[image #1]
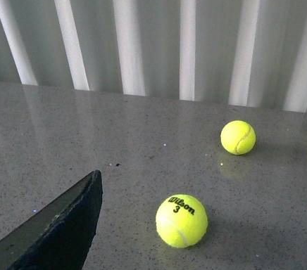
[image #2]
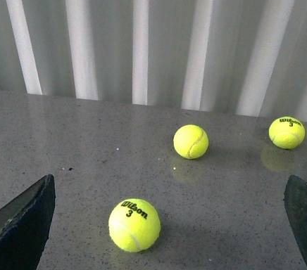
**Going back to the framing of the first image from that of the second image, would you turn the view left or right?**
left

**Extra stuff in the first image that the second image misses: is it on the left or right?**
left

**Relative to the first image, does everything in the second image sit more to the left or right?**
left

